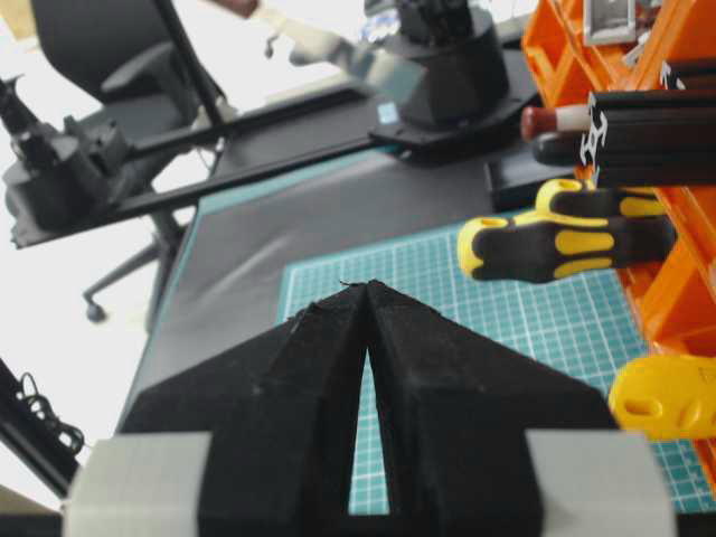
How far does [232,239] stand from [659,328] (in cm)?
47.5

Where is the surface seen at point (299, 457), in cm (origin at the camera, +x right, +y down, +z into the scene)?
(-0.4, 1.4, 5.6)

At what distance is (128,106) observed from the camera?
1.804 metres

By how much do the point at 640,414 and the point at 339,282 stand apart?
373 mm

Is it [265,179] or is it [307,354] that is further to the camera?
[265,179]

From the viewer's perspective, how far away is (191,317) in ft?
2.101

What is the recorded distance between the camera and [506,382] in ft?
0.220

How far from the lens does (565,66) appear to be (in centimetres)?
45.7

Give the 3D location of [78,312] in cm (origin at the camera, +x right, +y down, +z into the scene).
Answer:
(-75.9, 9.3, 200.6)

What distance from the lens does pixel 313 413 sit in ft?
0.204

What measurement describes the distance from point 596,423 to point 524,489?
0.011 meters

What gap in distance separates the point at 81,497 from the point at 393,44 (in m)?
0.743

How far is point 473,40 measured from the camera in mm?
702

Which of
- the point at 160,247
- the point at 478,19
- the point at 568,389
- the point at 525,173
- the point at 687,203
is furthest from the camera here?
the point at 160,247

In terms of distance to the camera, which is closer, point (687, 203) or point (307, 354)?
point (307, 354)

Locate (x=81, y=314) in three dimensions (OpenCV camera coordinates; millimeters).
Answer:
(-749, 98, 1995)

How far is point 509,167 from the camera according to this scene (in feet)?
2.145

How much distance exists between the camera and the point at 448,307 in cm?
55.2

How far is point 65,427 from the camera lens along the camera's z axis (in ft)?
1.801

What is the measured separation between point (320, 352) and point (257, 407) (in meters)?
0.019

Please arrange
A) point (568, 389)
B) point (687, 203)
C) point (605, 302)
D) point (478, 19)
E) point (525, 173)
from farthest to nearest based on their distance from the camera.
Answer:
point (478, 19), point (525, 173), point (605, 302), point (687, 203), point (568, 389)

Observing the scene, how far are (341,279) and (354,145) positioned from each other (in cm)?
22.1

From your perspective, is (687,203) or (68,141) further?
(68,141)
